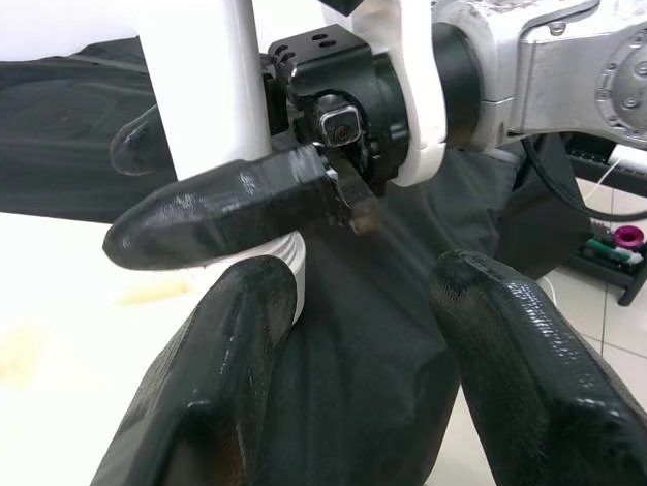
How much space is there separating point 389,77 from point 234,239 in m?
0.07

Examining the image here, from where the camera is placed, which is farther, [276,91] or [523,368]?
[276,91]

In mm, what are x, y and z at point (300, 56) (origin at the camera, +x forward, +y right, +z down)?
(130, -7, -59)

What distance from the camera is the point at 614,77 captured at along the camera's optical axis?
136 millimetres

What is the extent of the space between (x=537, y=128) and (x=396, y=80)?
6.1cm

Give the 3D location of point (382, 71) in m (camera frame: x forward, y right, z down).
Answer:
(0.129, 0.019, -0.053)

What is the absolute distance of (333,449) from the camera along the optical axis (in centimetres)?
17.4

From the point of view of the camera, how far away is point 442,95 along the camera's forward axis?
0.13 metres

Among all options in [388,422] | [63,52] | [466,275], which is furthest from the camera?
[63,52]

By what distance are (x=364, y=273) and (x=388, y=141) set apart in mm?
133

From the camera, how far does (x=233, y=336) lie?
65 millimetres

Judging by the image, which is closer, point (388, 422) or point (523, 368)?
point (523, 368)

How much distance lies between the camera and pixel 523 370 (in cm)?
6.1

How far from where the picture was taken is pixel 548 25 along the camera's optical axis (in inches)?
5.27

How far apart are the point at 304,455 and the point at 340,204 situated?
0.11 m

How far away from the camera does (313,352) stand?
0.690ft

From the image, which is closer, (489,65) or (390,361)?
(489,65)

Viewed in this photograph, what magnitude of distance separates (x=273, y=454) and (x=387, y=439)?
4.9cm

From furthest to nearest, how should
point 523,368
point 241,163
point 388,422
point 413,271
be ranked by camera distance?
point 413,271 > point 388,422 > point 241,163 > point 523,368

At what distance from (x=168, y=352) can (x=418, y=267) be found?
212 mm

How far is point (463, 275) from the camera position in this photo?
0.276 feet

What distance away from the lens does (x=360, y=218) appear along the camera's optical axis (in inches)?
4.63

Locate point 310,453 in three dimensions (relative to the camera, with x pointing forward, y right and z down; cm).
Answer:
(17.2, -0.5, 8.6)
